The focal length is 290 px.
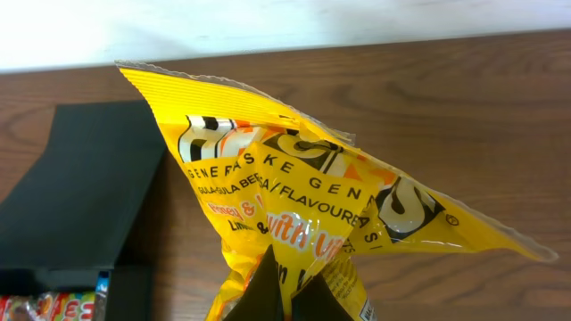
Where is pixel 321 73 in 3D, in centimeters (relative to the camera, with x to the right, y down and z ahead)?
(5.7, -12.6, 42.6)

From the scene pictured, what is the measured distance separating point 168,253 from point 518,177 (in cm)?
45.5

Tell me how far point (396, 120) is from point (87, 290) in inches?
18.44

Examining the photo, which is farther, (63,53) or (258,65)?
(63,53)

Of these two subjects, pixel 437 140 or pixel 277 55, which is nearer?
pixel 437 140

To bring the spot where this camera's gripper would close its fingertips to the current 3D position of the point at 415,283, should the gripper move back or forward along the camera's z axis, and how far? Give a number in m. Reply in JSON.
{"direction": "forward", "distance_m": 0.241}

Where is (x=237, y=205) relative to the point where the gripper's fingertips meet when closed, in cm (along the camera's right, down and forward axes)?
(-1.6, -1.8, 0.8)

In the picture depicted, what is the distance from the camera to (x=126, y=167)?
0.401 m

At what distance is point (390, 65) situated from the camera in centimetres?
41.6

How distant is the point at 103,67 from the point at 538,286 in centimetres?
67.3

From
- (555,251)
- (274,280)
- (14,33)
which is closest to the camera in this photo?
(274,280)

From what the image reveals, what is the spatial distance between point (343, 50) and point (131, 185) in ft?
1.159

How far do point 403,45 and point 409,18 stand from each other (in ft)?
0.118

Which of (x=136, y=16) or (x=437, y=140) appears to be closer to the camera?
(x=437, y=140)

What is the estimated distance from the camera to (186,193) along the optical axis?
40.0 centimetres

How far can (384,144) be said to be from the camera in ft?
1.263

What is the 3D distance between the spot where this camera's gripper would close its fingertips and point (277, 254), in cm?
2.0

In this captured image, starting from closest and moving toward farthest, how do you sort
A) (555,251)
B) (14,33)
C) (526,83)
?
(555,251) < (526,83) < (14,33)

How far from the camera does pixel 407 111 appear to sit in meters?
0.394

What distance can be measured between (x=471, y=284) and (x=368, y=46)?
1.112 ft

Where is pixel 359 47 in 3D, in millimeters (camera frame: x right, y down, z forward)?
(114, -166, 430)

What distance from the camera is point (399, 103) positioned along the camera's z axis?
399 millimetres

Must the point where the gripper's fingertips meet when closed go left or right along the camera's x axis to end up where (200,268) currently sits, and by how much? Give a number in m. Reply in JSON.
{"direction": "left", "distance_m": 0.106}

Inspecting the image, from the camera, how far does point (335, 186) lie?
0.285ft

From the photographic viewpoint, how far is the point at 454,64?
40.5 cm

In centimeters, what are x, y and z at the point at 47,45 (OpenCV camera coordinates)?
(-38.0, -18.4, 46.3)

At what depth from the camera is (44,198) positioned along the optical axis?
378 millimetres
